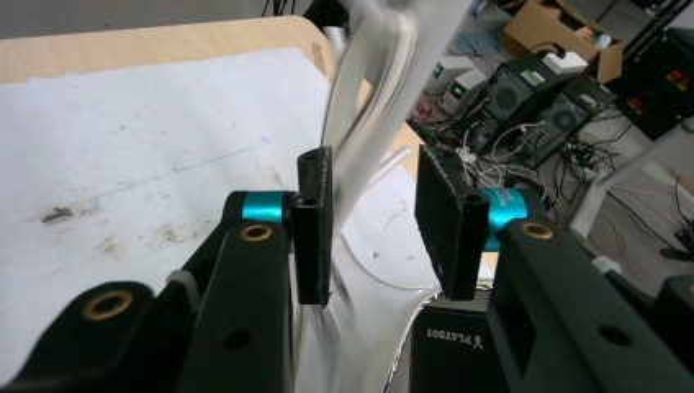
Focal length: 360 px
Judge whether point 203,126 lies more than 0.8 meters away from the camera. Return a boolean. False
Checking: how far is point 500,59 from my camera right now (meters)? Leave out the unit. 2.120
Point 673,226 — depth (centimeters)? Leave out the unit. 164.9
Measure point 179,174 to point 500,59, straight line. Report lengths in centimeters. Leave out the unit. 225.7
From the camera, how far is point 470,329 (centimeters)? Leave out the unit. 18.2
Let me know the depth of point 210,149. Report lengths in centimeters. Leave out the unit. 31.5
